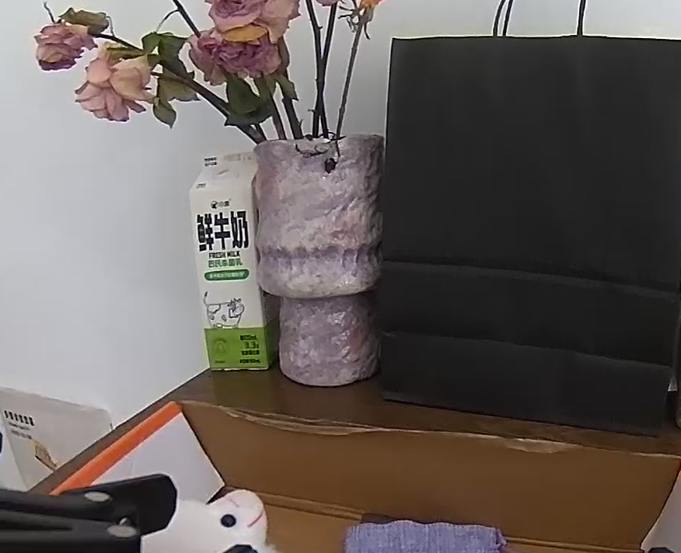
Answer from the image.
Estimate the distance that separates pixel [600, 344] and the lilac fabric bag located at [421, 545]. Around 23.4 centimetres.
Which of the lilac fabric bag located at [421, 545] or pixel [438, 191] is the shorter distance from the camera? I'd say the lilac fabric bag located at [421, 545].
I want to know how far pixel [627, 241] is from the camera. Close to 40.5 centimetres.
